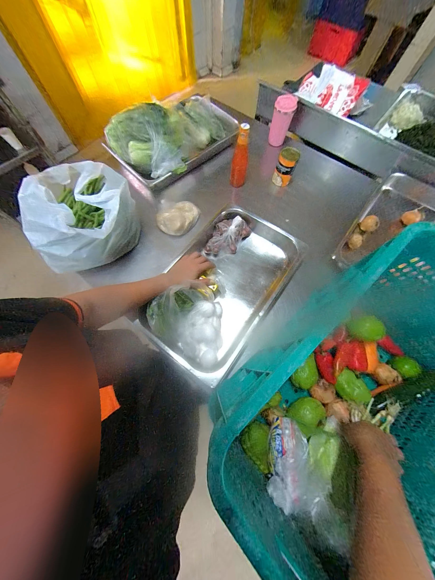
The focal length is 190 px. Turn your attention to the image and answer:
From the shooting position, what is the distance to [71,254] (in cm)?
52.7

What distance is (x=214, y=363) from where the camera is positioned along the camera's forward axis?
0.507 metres

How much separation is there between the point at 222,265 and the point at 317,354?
14.77 inches

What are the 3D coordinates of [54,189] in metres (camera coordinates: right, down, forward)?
(-0.500, -0.308, 0.581)

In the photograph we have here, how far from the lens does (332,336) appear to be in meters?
0.470

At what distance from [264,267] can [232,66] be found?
2095mm

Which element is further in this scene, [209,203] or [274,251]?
[209,203]

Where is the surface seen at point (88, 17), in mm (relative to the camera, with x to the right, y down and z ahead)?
(-1001, -2115, 1470)

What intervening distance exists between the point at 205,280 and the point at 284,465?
0.422 metres

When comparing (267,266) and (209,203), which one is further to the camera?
(209,203)

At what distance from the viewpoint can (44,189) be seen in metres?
0.485

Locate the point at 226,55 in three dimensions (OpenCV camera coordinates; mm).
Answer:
(73, -1886, 1524)

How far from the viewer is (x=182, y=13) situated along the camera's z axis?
1.198 m

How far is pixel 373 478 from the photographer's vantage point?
263mm

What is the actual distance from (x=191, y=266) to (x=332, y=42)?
265.7 centimetres

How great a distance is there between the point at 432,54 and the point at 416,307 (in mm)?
2401

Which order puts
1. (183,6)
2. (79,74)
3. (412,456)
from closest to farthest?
(412,456) → (183,6) → (79,74)

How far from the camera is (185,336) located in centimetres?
47.9

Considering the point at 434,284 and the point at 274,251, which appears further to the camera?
the point at 274,251

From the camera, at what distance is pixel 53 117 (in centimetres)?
141.7

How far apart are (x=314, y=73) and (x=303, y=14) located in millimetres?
1667

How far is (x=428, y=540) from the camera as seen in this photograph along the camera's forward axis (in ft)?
0.862

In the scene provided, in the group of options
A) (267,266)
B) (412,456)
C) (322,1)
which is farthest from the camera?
(322,1)
